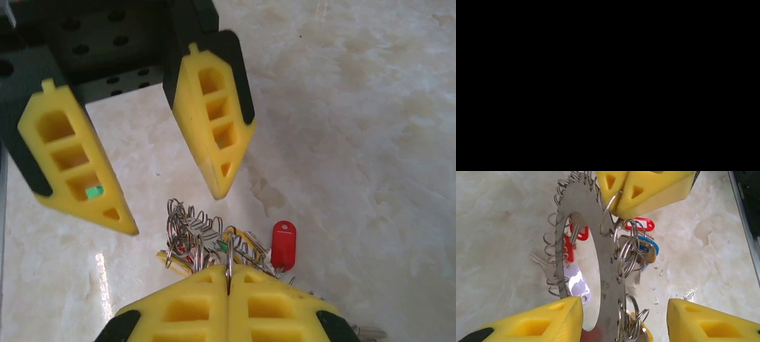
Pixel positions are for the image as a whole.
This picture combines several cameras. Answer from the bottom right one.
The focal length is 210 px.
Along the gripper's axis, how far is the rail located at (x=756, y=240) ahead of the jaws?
Close to 8.8 in.

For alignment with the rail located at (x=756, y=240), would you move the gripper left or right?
Right!

